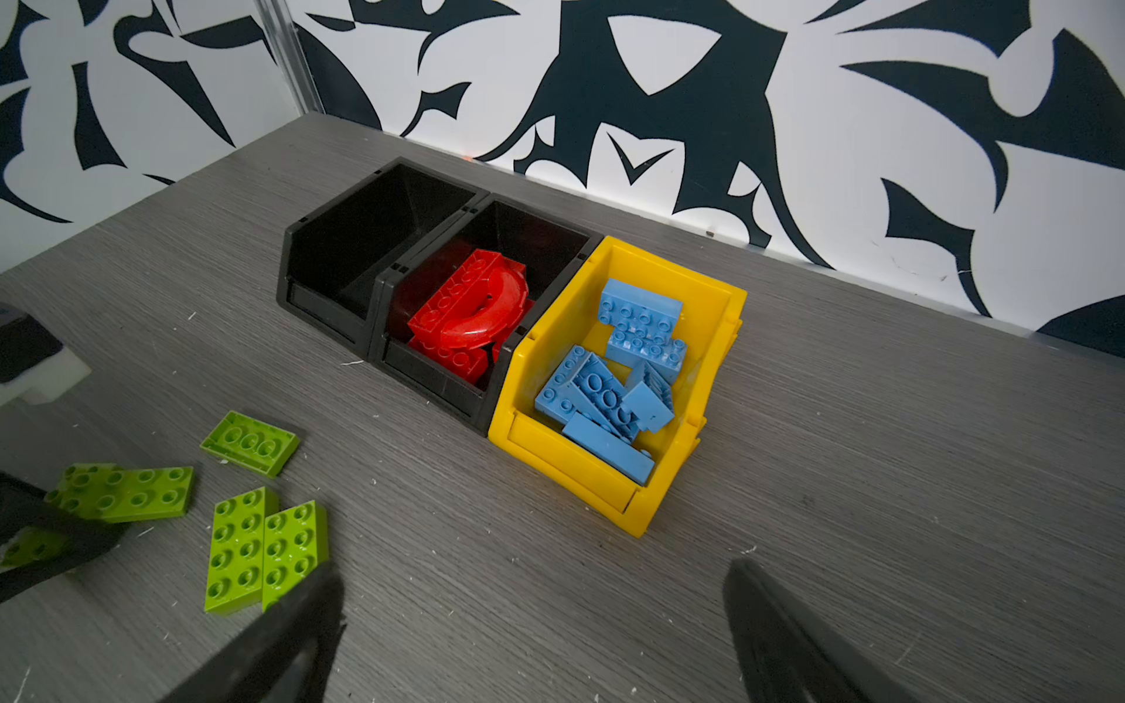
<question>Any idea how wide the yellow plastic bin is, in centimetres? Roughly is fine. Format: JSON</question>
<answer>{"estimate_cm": 12}</answer>
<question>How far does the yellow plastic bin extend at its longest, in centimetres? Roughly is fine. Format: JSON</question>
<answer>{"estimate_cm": 18}</answer>
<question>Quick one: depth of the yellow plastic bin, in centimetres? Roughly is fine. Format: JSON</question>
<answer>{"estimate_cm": 27}</answer>
